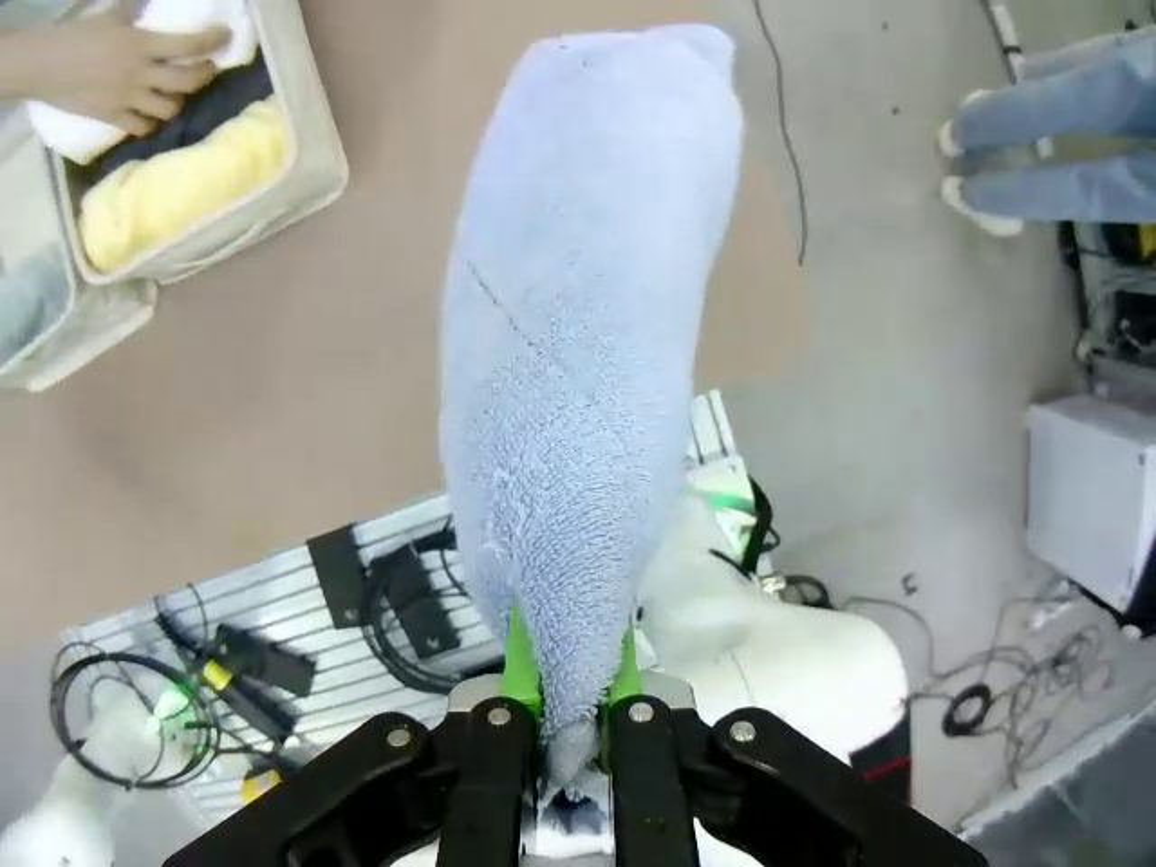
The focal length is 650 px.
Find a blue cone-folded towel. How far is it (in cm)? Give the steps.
Pixel: (600, 197)
Edges: (442, 370), (689, 416)
Apparent size = √((689 − 442)² + (416 − 370)²) = 251 px
Physical size ≈ 6.4 cm
Depth = focal length × physical size / apparent size = 650 × 6.4 / 251 = 16.6 cm
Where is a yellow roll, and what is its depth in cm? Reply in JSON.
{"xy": [147, 203], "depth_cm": 41.4}
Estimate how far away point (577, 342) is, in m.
0.16
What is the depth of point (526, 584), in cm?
14.1
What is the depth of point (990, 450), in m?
1.69
